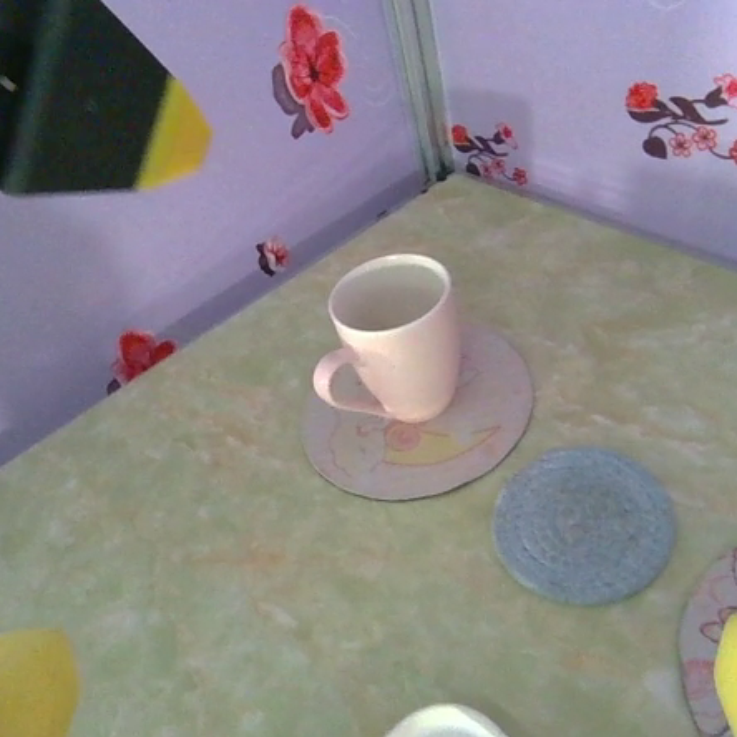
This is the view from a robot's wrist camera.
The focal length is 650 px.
<question>If you had to move the grey-blue coaster at pixel (583, 522) by hand to line it up with the gripper, which sideways direction in the image would you move it?</question>
<answer>Left</answer>
<question>Toward the pale coaster at pixel (375, 457): must the grey-blue coaster at pixel (583, 522) shift left or right in the frame?</question>
<answer>Left</answer>
